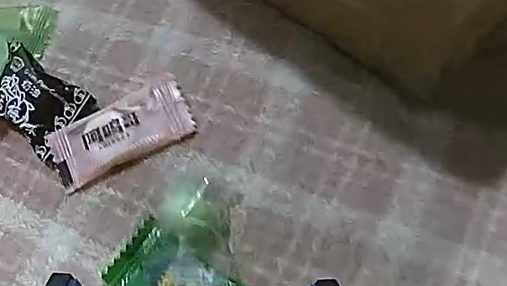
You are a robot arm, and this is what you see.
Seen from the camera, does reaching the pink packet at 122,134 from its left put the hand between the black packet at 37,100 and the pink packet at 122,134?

yes

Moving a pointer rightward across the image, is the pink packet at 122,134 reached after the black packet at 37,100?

yes

